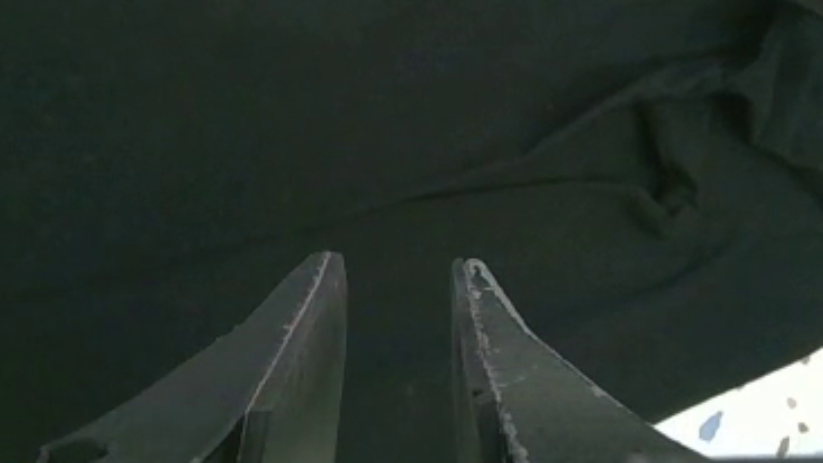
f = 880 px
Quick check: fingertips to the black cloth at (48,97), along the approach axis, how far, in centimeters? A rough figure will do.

9

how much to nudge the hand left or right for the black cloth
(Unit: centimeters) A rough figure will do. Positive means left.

+10

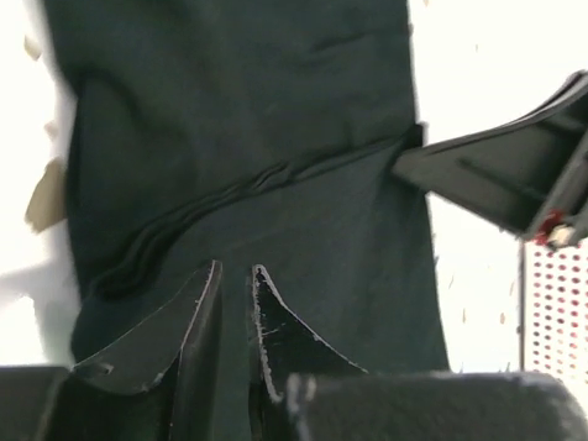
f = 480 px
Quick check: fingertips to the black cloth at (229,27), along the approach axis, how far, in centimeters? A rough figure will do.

10

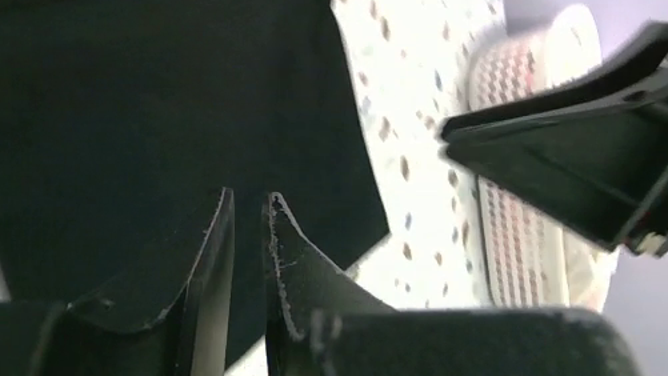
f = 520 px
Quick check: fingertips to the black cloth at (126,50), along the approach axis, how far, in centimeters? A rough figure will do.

10

